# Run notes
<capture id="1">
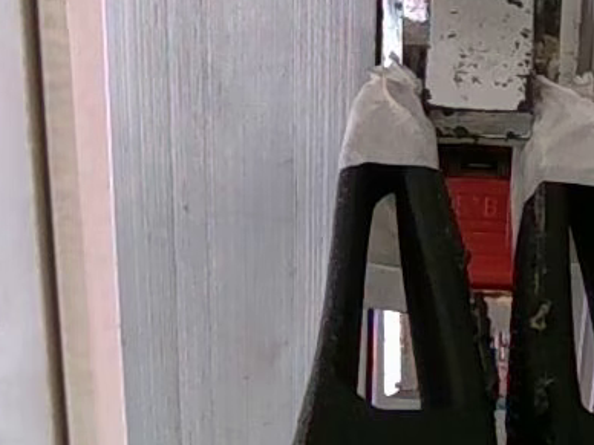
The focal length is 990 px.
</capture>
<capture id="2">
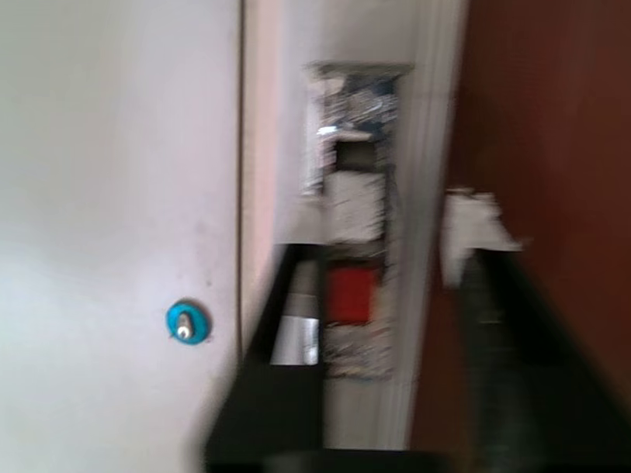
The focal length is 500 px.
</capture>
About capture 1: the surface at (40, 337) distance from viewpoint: 16.8 in
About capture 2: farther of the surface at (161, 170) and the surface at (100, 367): the surface at (100, 367)
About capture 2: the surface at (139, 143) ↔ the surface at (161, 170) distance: 1.3 in
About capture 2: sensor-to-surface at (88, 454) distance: 23.8 in
